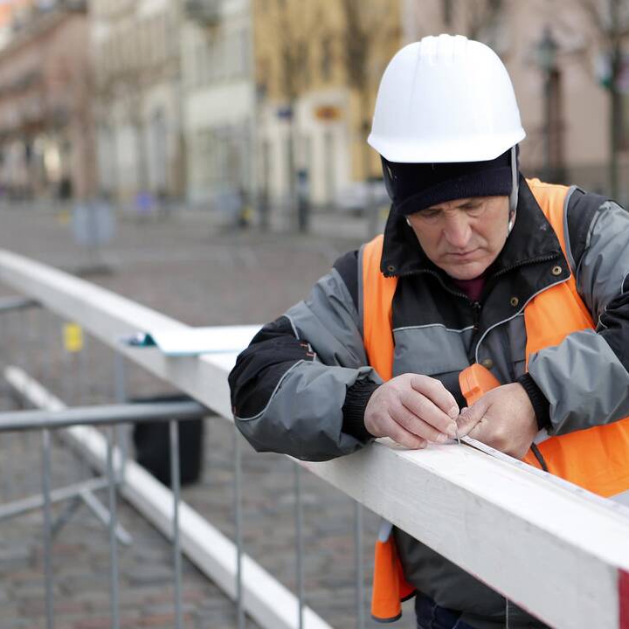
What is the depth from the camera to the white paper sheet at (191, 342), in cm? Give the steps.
Opposite edges: (121, 340), (259, 330)
Actual size parallel to the image plane ≈ 31.8 cm
Size in pixels = √((259 − 121)² + (340 − 330)²) = 138 px
Focal length ≈ 1350 px
Depth = focal length × actual size / size in pixels = 1350 × 31.8 / 138 = 311.1 cm
